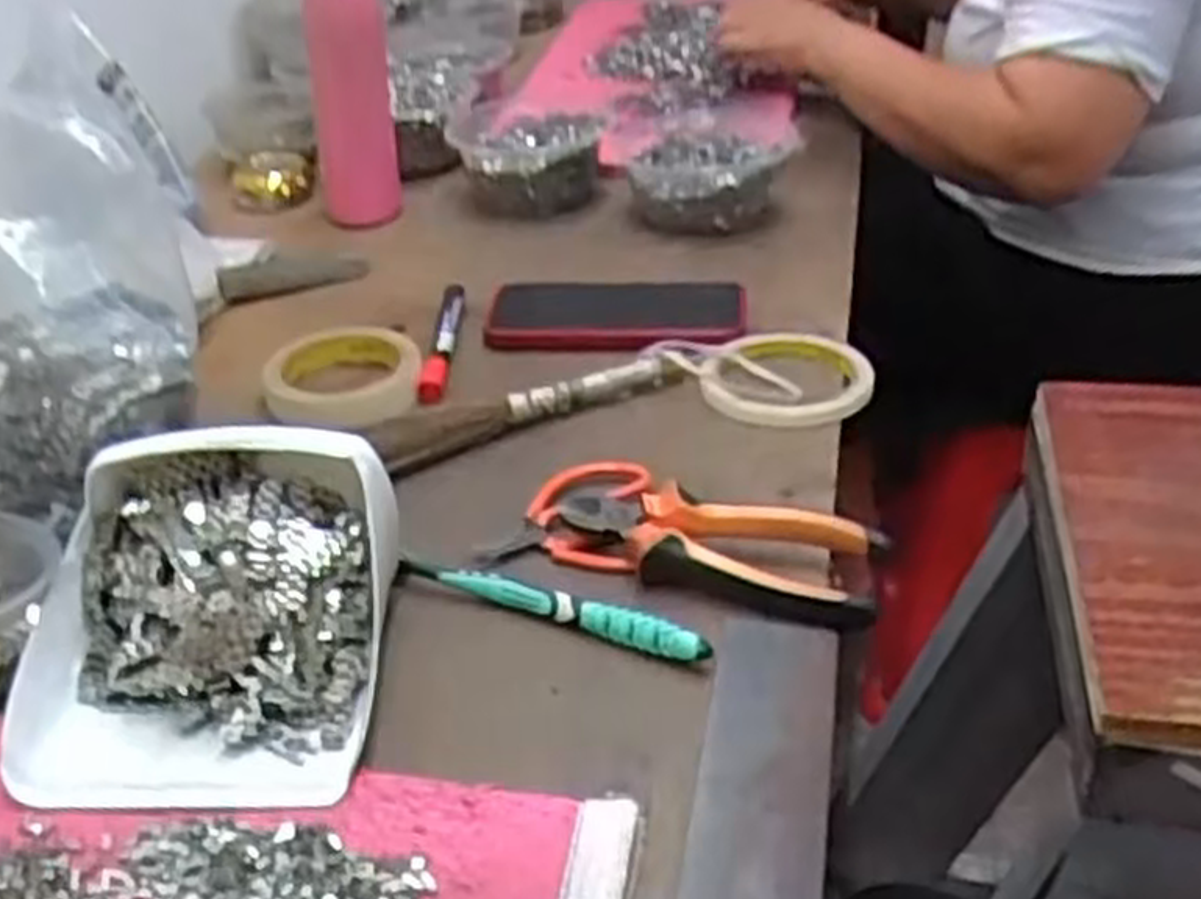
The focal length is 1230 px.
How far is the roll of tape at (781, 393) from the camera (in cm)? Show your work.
Edge pixels: (693, 375), (875, 375)
Physical size ≈ 10.8 cm
Size in the image = 875 - 693 = 182 px
Distance = focal length * physical size / size in the image = 1230 * 10.8 / 182 = 73.0 cm
